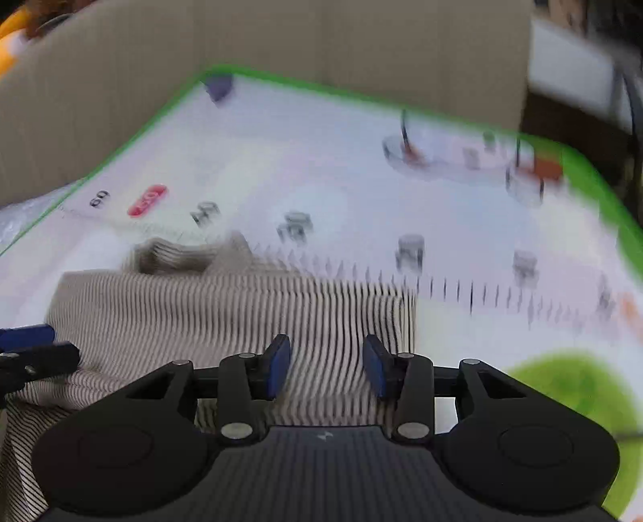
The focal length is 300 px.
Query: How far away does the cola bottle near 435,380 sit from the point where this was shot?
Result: The camera can't see the cola bottle from here.
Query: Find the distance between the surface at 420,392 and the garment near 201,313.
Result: 0.120 meters.
